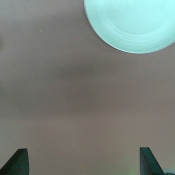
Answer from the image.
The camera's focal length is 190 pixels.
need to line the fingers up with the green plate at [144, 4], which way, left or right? Right.
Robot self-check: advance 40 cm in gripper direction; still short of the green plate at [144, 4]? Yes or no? No.
